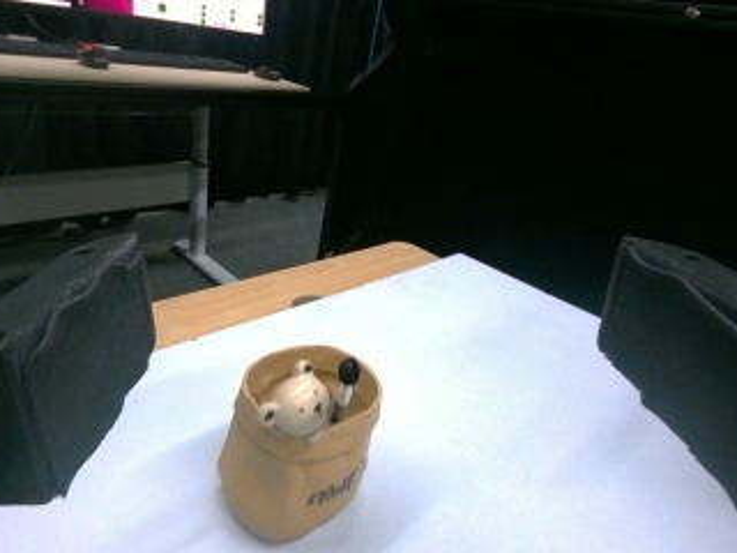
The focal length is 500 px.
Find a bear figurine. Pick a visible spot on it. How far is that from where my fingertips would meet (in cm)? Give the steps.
Where the fingertips would meet: pixel (363, 255), depth ≈ 10.8 cm
Bear figurine: pixel (295, 413), depth ≈ 22.1 cm
Ahead = object depth − fingertip depth = 22.1 − 10.8 = 11.3 cm
Right of the fingertips ≈ -2.5 cm
Down from the fingertips ≈ 6.5 cm
Straight-line distance = √(ahead² + right² + down²) = √(11.3² + (-2.5)² + 6.5²) = 13.3 cm
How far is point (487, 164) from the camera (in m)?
1.333
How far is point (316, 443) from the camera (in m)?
0.240
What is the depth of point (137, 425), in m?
0.328
